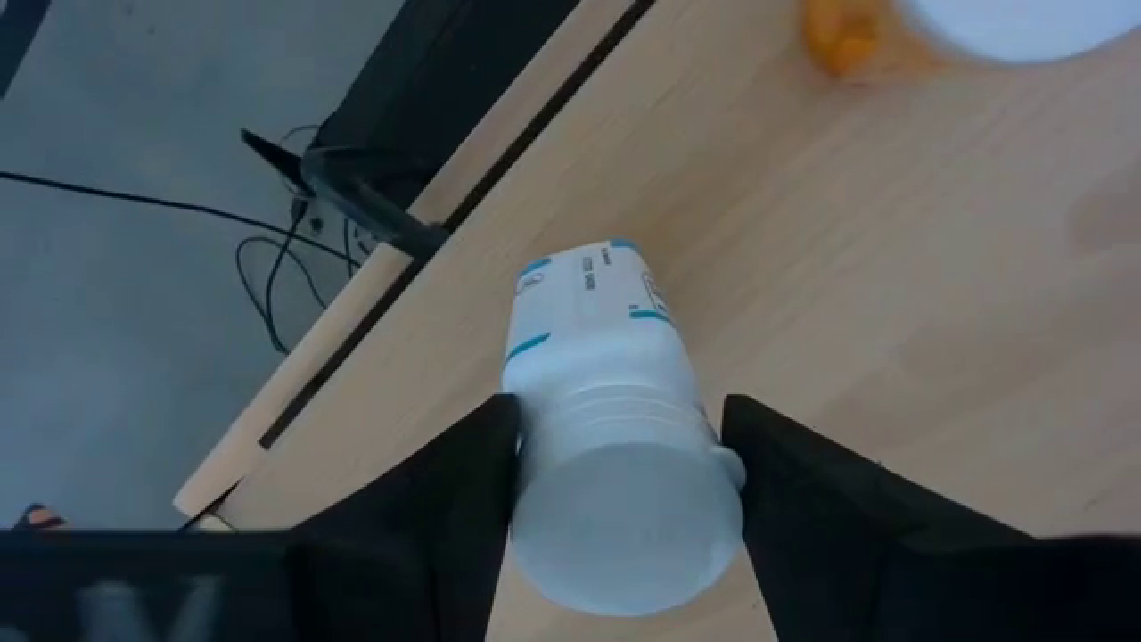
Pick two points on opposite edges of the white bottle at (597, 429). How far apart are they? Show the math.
True size ≈ 3.1 cm
Endpoints: (522, 434), (709, 423)
Size in pixels = √((709 - 522)² + (434 - 423)²) = 187 px
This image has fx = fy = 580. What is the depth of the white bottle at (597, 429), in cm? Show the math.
Depth = focal length × true size / size in pixels = 580 × 3.1 / 187 = 9.6 cm
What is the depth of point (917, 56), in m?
0.102
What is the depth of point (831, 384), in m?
0.171
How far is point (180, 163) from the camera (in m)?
1.194
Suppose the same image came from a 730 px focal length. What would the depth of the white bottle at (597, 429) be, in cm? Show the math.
Depth = focal length × true size / size in pixels = 730 × 3.1 / 187 = 12.1 cm
